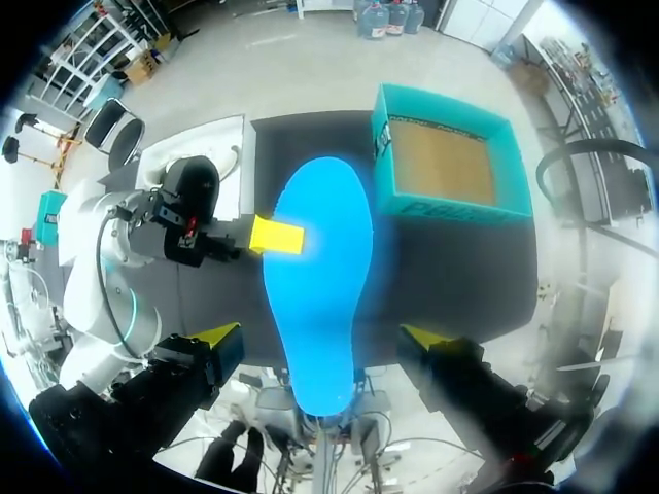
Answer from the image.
Between the insole at (x=320, y=279) and the shoebox at (x=448, y=154), how far is it (inches)? Just the number. 22.6
I'm trying to figure out if the insole or the shoebox is closer to the camera. Which? insole
Is the breadth of the insole smaller than 5.9 inches? yes
